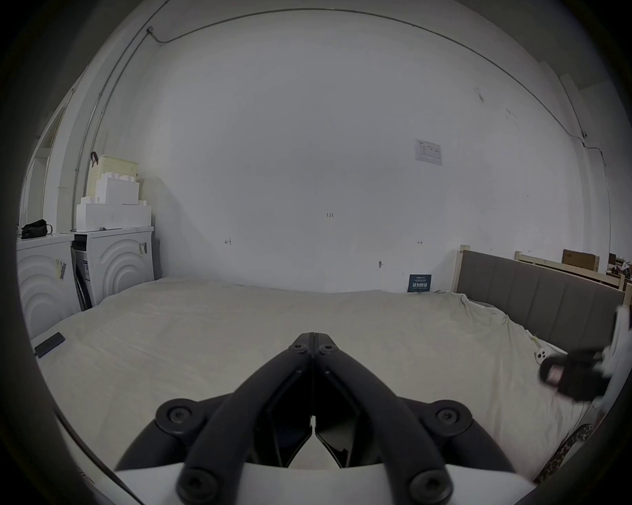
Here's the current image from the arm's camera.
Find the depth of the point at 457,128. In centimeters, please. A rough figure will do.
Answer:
105 cm
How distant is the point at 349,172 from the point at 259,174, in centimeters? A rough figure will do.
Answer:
56 cm
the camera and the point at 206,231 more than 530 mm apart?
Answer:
Yes
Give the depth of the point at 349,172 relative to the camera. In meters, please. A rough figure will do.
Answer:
1.12 m
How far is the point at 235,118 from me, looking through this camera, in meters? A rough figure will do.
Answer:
1.07 m
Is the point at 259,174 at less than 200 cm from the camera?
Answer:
Yes
